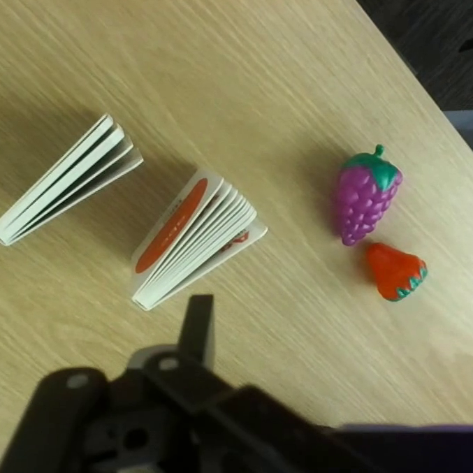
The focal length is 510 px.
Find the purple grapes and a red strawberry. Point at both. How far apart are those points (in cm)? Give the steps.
Purple grapes: at (365, 199), depth ~ 39.2 cm
Red strawberry: at (393, 270), depth ~ 42.9 cm
Difference across the image ~ 6.4 cm
Depth difference = 42.9 - 39.2 = 3.7 cm
Straight-line distance = sqrt(difference across the image**2 + depth difference**2) = sqrt(6.4**2 + 3.7**2) = 7.4 cm
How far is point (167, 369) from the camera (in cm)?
11.2
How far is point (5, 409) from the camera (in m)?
0.408
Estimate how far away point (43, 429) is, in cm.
9.2
